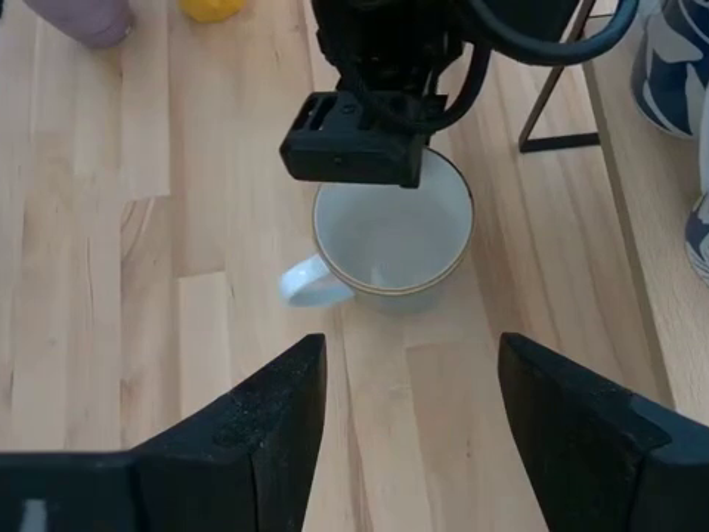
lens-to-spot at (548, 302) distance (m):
0.37
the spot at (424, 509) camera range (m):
0.34
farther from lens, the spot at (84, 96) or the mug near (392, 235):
spot at (84, 96)
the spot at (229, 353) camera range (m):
0.39
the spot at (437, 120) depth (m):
0.19
